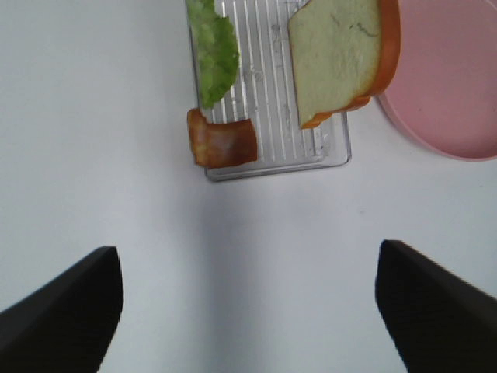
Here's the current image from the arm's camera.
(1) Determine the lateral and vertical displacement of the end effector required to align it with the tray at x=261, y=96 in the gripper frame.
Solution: right 1.8 cm / up 0.4 cm
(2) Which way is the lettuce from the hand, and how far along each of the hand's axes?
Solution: left 2.8 cm / up 6.2 cm / forward 28.3 cm
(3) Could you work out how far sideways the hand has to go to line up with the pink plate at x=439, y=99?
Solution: right 20.8 cm
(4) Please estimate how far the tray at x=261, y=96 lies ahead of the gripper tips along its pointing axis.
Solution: 28.4 cm
